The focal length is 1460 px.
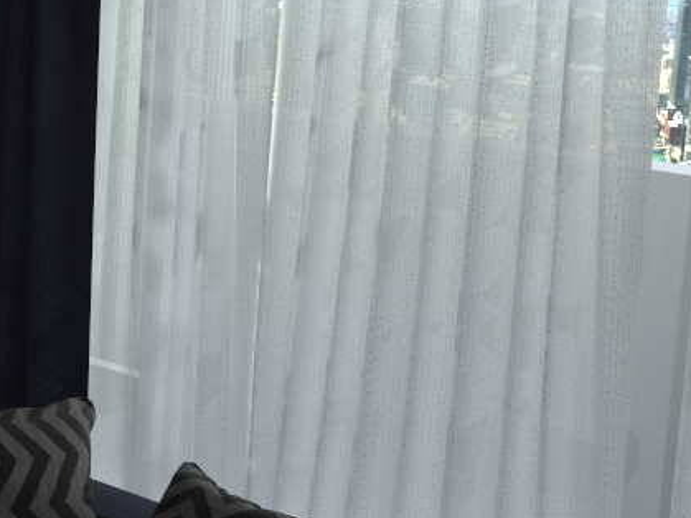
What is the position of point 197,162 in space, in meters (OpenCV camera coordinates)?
(-0.41, -0.27, 4.06)

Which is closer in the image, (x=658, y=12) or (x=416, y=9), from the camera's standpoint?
(x=658, y=12)

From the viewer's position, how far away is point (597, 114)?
3.30 m

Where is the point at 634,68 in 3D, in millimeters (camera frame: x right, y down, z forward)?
(647, -427, 3220)

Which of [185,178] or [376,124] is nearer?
[376,124]

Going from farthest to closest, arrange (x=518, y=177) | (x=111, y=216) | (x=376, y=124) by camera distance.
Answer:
(x=111, y=216)
(x=376, y=124)
(x=518, y=177)

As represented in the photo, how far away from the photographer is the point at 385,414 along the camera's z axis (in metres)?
3.73

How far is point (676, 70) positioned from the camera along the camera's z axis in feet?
10.7

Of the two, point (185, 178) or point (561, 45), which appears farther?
point (185, 178)

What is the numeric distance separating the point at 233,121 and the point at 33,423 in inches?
40.7

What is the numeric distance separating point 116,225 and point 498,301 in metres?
1.28

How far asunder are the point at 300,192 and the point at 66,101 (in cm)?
84

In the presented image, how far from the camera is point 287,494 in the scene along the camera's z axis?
12.9ft

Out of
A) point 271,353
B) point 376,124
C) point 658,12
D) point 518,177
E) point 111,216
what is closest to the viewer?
point 658,12

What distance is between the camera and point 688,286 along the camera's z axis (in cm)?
329

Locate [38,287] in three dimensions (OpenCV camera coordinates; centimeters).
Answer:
(-90, 8, 434)

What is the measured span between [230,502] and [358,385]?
2.39 ft

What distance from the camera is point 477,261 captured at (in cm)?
347

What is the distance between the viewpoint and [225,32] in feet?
12.9

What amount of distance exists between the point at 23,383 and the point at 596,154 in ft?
6.79

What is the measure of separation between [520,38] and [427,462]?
1085mm

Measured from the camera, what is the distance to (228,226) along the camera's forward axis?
402 centimetres

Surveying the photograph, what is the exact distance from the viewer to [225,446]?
4087mm
